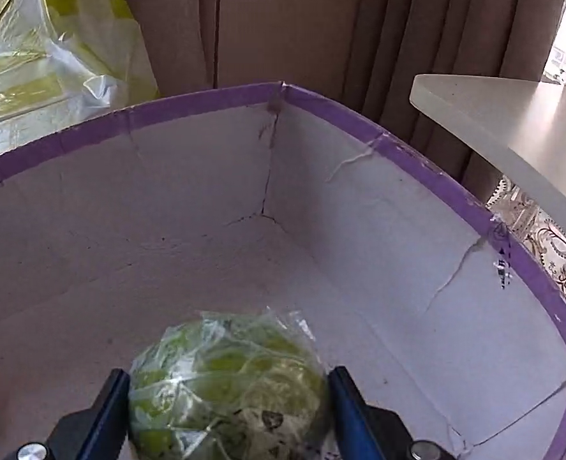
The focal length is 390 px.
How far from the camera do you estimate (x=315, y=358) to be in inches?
4.13

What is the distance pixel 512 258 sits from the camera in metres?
0.168

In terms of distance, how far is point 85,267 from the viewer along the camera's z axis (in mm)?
240

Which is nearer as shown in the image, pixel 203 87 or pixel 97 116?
pixel 97 116

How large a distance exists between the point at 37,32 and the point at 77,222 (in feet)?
0.756

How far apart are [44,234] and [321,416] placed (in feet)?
0.640

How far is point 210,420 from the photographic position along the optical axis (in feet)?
0.259

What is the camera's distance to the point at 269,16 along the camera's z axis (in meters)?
0.595

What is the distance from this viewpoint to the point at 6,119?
0.197m

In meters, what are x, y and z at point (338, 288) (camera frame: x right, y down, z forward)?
(0.039, 0.040, 0.274)

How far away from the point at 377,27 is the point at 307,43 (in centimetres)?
13.8

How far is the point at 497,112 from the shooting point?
27.0cm

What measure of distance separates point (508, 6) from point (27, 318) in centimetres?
68.3

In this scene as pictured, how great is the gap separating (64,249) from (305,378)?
0.632ft

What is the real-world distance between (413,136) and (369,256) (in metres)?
0.505

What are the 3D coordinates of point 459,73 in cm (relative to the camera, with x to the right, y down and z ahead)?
(28.1, -25.0, 54.3)

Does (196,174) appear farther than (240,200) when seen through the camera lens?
No

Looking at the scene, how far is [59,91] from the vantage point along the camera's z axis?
0.744 ft

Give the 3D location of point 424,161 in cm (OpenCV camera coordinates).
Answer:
(7.6, -3.8, 20.1)

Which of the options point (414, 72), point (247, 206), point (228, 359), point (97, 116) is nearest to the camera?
point (228, 359)

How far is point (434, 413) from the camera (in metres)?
0.214

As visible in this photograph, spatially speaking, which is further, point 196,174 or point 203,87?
point 203,87

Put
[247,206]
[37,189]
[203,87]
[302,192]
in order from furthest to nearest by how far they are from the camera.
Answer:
[203,87], [247,206], [302,192], [37,189]
